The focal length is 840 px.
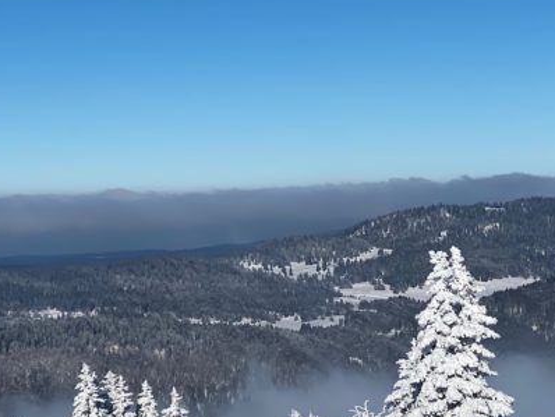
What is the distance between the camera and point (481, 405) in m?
24.9

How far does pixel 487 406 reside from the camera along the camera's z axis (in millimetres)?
25090

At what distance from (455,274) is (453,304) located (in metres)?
0.96

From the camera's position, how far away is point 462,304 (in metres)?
26.0

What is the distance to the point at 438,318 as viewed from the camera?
25.7 m

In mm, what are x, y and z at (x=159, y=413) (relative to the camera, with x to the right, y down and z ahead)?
(-9081, 15848, 63437)

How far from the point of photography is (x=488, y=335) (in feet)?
81.4

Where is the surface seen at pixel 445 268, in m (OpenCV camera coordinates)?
(5.28, 1.92, 26.33)

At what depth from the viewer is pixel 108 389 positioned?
195 ft

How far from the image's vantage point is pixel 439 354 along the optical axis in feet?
83.4

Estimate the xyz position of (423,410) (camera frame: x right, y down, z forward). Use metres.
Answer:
(4.46, 6.21, 25.21)

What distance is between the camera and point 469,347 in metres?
25.6

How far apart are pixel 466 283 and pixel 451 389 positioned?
3.38 meters

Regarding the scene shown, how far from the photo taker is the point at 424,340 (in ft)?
84.7
